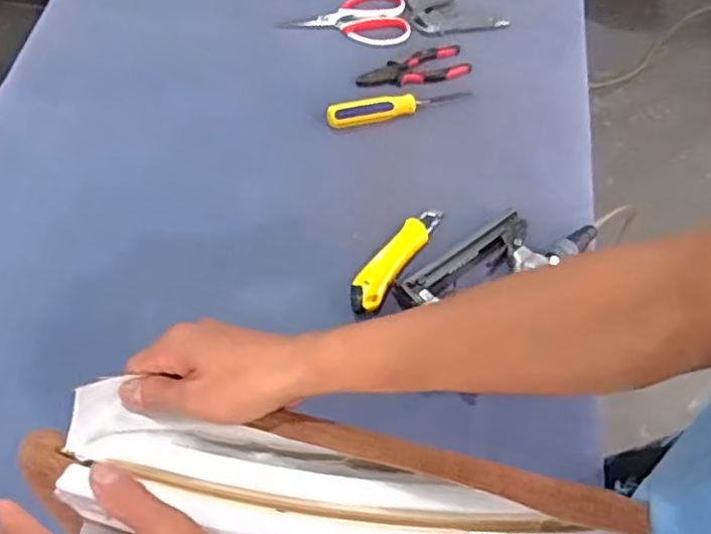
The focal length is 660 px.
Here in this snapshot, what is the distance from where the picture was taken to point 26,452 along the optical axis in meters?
0.430

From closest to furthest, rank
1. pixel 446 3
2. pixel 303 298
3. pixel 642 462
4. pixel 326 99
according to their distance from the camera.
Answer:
pixel 642 462 → pixel 303 298 → pixel 326 99 → pixel 446 3

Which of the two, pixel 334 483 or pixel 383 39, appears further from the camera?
pixel 383 39

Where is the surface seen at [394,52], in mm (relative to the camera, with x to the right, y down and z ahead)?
(53, -292, 902)

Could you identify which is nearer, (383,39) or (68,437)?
(68,437)

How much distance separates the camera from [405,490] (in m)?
0.421

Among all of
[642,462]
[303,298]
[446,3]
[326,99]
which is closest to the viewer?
[642,462]

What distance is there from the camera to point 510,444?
0.666m

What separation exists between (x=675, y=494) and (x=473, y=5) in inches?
30.22

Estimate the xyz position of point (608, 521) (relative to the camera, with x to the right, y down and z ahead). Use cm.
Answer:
(15.4, 15.5, 40.3)

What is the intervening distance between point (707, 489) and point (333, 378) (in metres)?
0.226

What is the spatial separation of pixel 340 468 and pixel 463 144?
52.5 cm

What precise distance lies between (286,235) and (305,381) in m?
0.367

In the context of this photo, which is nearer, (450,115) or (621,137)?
(450,115)

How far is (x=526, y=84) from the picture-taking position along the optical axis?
3.059 ft

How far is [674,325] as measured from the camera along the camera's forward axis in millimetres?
364

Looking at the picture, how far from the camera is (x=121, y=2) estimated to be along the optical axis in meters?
0.966

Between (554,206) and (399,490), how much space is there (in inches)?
19.57

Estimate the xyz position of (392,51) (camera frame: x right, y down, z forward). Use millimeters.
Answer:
(50, -295, 906)

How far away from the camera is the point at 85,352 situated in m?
0.705

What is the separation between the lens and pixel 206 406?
0.410 meters

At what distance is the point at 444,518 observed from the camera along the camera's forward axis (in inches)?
16.87

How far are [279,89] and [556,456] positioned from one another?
0.556 meters
